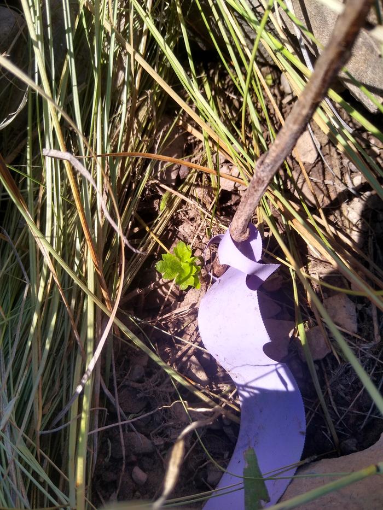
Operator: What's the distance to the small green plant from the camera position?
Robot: around 27.3 centimeters
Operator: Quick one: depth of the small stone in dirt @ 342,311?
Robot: around 27.5 centimeters
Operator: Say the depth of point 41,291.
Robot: around 25.8 centimeters
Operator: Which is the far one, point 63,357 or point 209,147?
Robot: point 209,147
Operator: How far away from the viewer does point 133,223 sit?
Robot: around 30.0 centimeters
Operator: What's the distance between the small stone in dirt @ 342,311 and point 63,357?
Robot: around 13.8 centimeters
